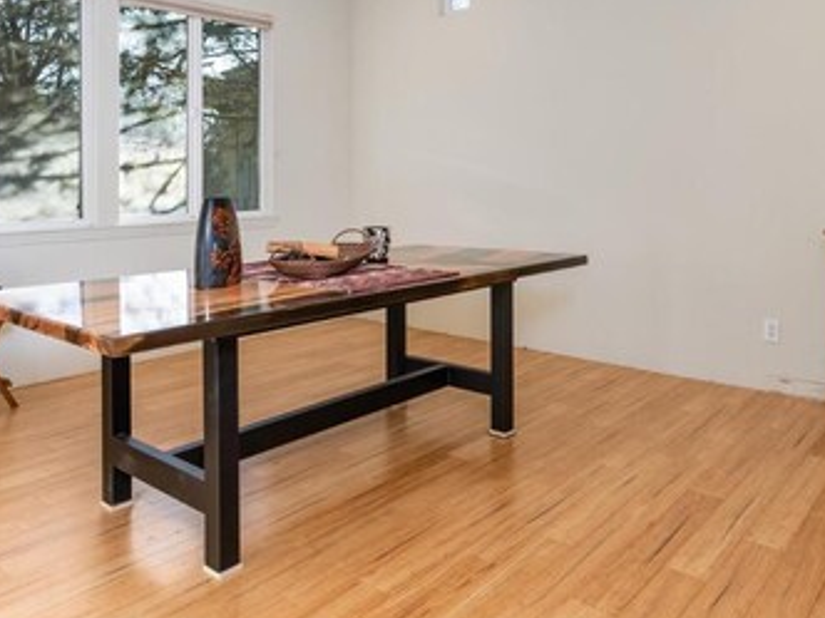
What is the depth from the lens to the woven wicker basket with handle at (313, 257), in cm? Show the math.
Edges: (268, 262), (372, 246)
Physical size across the view: about 40.7 cm
Size in the image = sqrt((372 - 268)^2 + (262 - 246)^2) = 105 px
Focal length: about 740 px
Depth = focal length * physical size / size in the image = 740 * 40.7 / 105 = 286.8 cm
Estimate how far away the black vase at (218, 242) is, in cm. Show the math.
Edges: (218, 196), (218, 288)
Physical size across the view: about 31.6 cm
Size in the image = 288 - 196 = 92 px
Depth = focal length * physical size / size in the image = 740 * 31.6 / 92 = 254.2 cm
